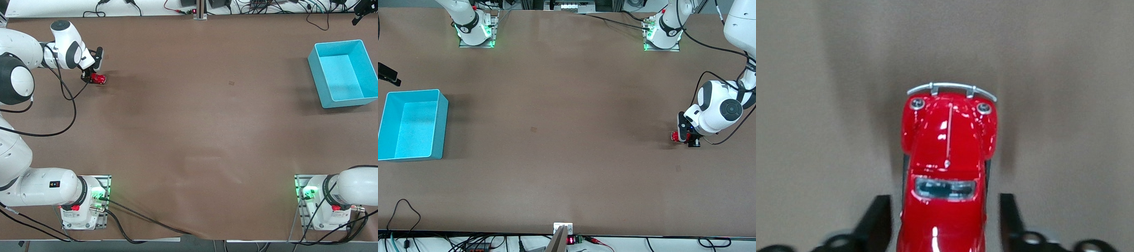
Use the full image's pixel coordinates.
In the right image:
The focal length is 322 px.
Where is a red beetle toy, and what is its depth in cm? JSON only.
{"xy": [943, 202], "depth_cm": 14.3}
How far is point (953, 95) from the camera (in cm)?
15.4
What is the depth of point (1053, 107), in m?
0.17
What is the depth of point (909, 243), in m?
0.14
